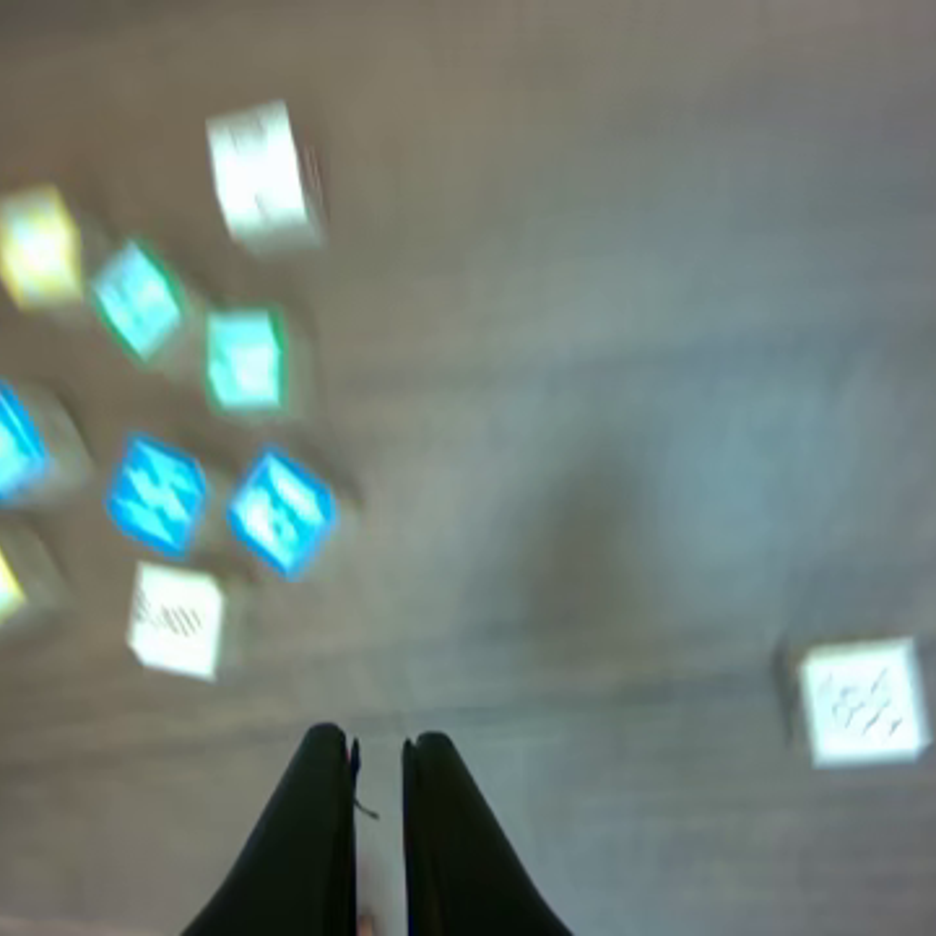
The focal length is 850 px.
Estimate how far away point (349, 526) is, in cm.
31.3
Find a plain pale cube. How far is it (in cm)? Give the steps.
Location: (861, 677)
Opposite edges: (858, 642), (869, 764)
Size in the image = √((869 − 858)² + (764 − 642)²) = 122 px
True size ≈ 3.4 cm
Distance from the camera = focal length × true size ÷ size in the image = 850 × 3.4 ÷ 122 = 23.7 cm
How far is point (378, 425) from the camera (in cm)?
31.3
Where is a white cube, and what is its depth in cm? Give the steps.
Location: (261, 165)
Opposite edges: (220, 192), (313, 168)
Size in the image = √((313 − 220)² + (192 − 168)²) = 96 px
True size ≈ 3.4 cm
Distance from the camera = focal length × true size ÷ size in the image = 850 × 3.4 ÷ 96 = 30.1 cm
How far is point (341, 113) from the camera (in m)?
0.325
